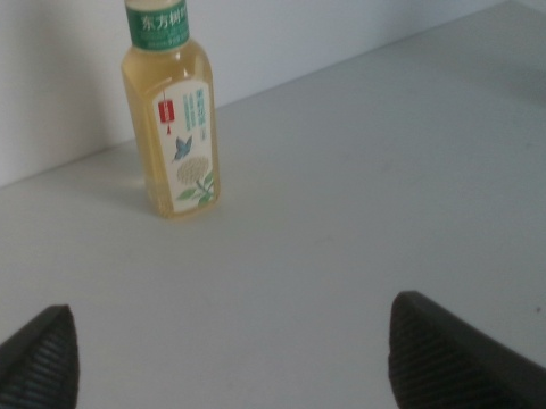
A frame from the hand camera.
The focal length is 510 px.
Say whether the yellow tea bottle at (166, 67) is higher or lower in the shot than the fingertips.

In the shot, the yellow tea bottle at (166, 67) appears higher than the fingertips.

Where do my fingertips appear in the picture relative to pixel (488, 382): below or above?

In the picture, the fingertips are above pixel (488, 382).

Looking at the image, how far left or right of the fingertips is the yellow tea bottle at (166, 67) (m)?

That's 0.041 m left.

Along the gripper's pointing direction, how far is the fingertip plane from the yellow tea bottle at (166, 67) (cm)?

Around 26.5 cm forward.

